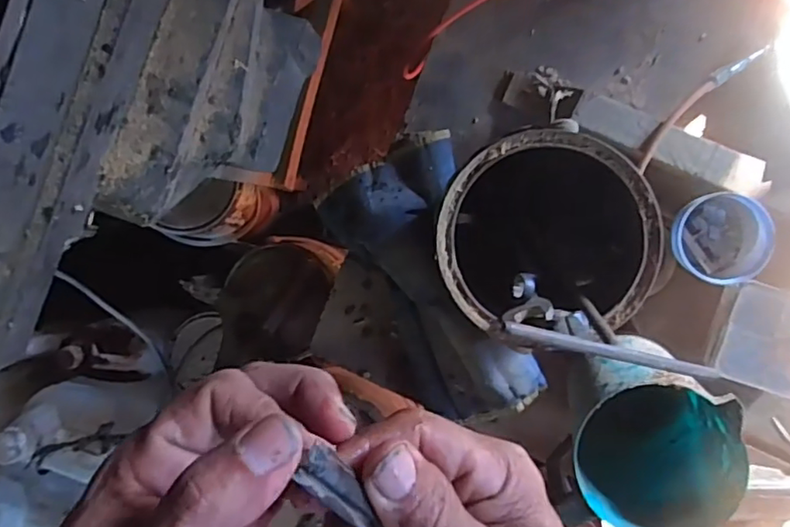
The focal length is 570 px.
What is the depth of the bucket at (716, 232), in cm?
62.2
